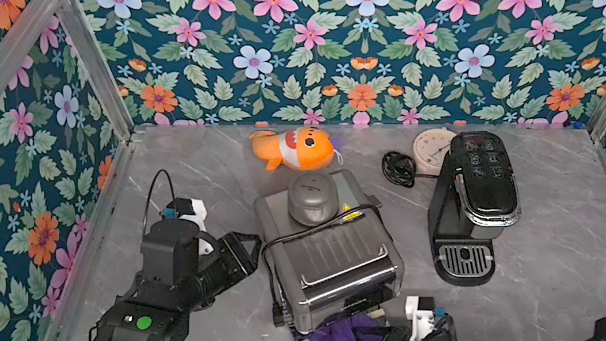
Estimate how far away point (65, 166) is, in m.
1.027
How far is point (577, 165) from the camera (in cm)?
116.3
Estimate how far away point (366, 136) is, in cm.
121.9
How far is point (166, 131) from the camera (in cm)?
123.8
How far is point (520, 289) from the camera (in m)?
0.955
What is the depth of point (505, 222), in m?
0.804
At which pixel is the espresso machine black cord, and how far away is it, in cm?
(378, 217), 76.1 cm
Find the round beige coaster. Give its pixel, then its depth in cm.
(431, 147), 115.4 cm
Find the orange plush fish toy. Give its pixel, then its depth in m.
(305, 149), 1.069 m
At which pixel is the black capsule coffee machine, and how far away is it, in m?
(474, 192), 0.820 m
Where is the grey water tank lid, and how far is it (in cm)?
(313, 195), 70.5 cm
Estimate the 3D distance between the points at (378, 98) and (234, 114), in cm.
36.3
